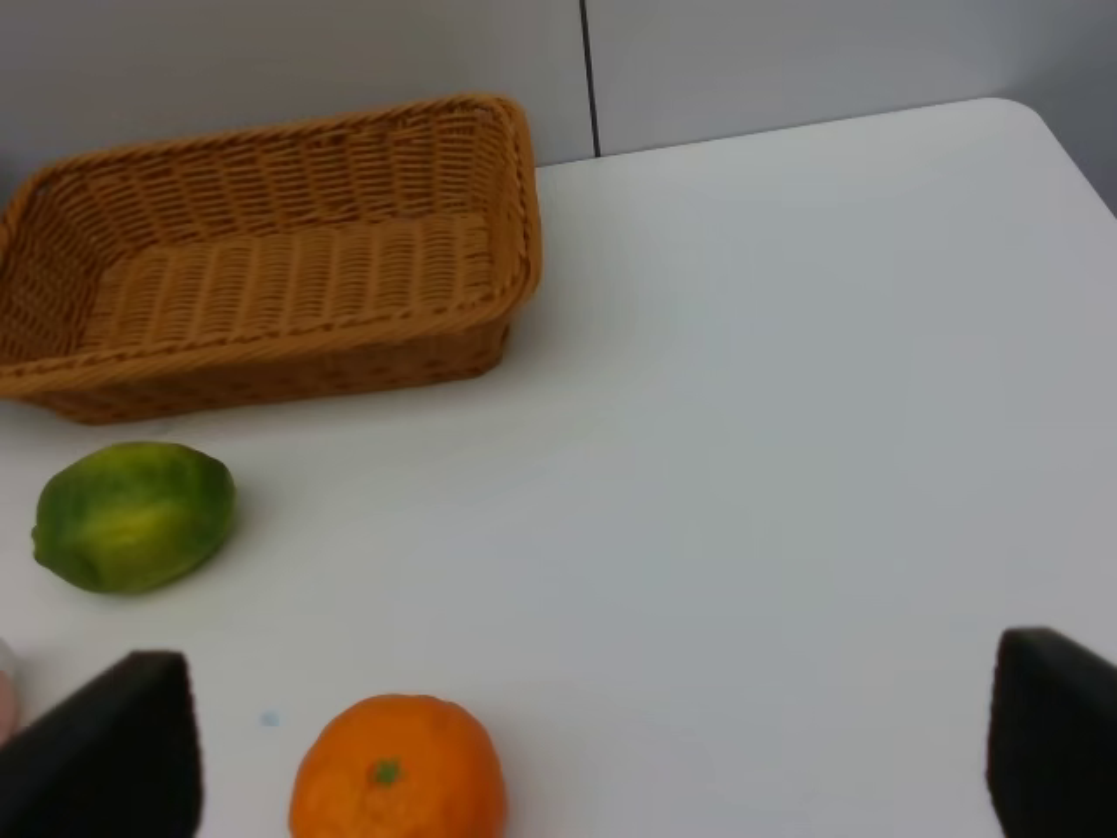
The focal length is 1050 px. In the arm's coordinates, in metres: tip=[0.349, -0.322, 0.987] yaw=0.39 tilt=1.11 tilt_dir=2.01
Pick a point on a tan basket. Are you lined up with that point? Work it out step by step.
Tan basket: at (264, 374)
Going straight down, the gripper lands: below the picture
Offset right in the picture ≈ -0.167 m
Offset up in the picture ≈ 0.298 m
Picture right, in the arm's axes = (cos(yaw), sin(yaw)) = (cos(0.39), sin(0.39)) = (0.925, 0.380)
Picture up, in the arm's axes = (-sin(yaw), cos(yaw)) = (-0.380, 0.925)
Move = offset right × picture right + offset up × picture up = -0.167 × (0.925, 0.380) + 0.298 × (-0.380, 0.925) = (-0.268, 0.212) m
Target = tip + move = (0.349, -0.322) + (-0.268, 0.212) = (0.081, -0.110) m
Length of the move = √((-0.268)² + 0.212²) = 0.342 m
Lined up (within 0.02 m)? 0.342 ≥ 0.02, so no
